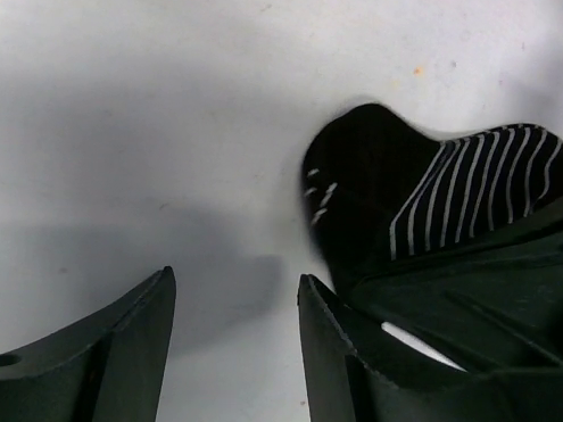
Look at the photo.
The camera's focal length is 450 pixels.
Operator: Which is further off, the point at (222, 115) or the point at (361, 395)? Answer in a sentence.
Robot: The point at (222, 115) is farther.
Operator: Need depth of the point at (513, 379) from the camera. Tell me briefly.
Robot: Roughly 1.3 in.
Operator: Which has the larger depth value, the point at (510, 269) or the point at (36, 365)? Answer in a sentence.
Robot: It would be the point at (510, 269).
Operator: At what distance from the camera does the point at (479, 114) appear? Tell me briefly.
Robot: 8.5 in, roughly.
